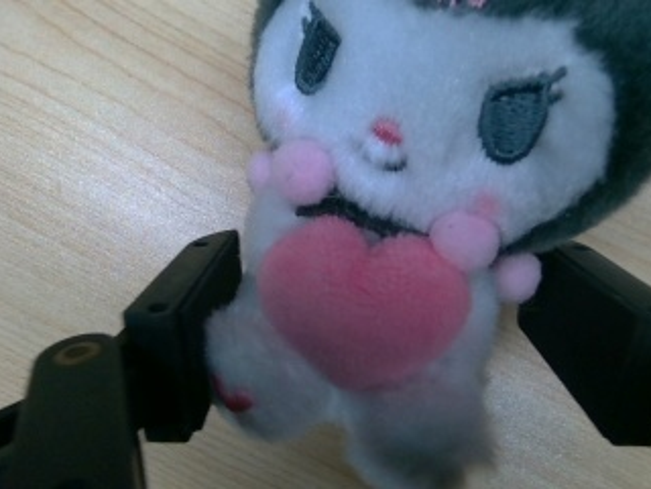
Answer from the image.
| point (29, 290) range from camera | 127 millimetres |
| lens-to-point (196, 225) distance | 117 millimetres |
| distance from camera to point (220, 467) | 129 millimetres |
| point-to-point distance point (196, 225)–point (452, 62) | 83 millimetres |
